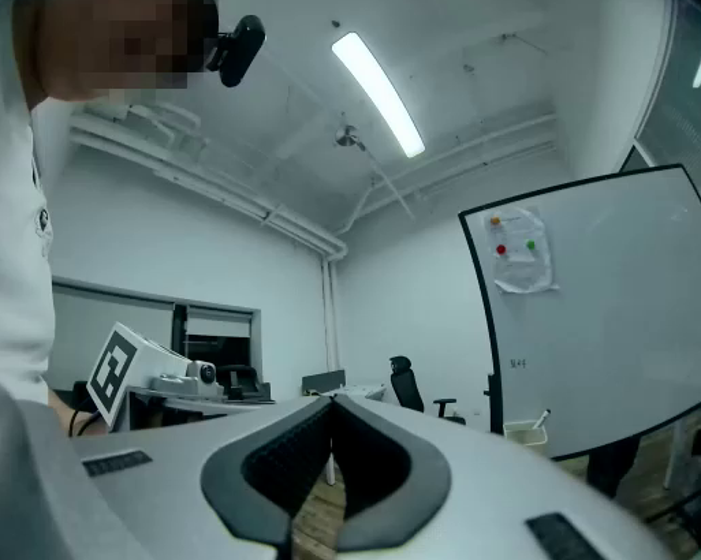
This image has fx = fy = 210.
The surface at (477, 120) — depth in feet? 6.7 feet
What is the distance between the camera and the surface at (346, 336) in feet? 10.0 feet
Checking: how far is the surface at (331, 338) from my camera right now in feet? 9.6 feet
